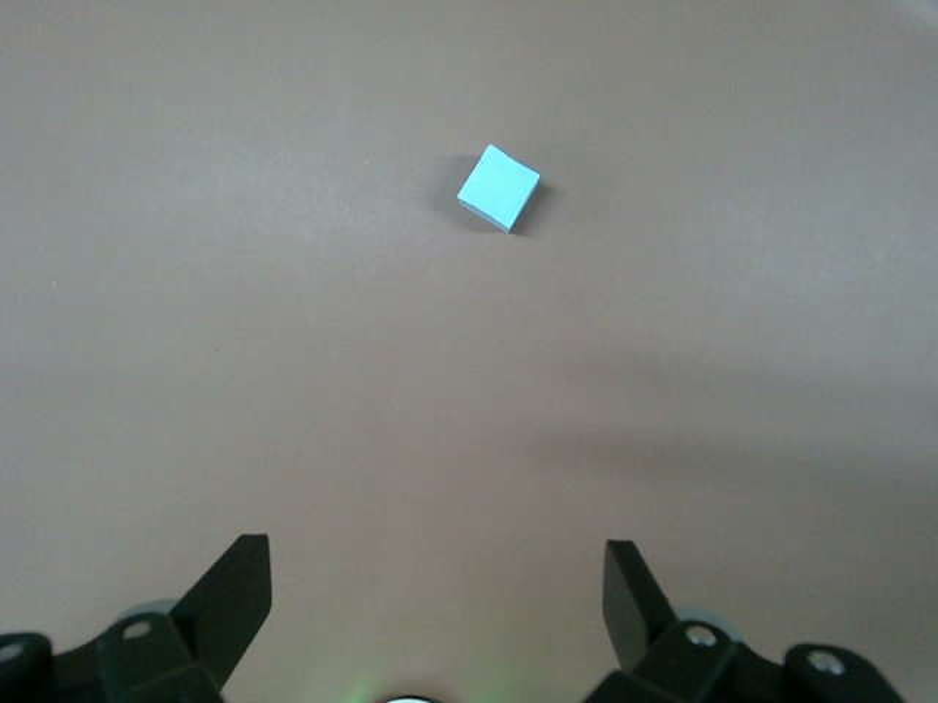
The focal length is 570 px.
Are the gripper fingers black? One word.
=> Yes
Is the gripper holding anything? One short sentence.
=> No, the gripper's fingers are open and empty.
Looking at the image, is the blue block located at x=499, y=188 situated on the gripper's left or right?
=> Right, no doubt.
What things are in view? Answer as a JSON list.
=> ["light blue block", "black gripper fingers", "plain greyish surface"]
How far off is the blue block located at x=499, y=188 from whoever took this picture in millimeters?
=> 549 mm.
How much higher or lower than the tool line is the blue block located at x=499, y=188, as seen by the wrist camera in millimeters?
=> I'd say 192 mm up.
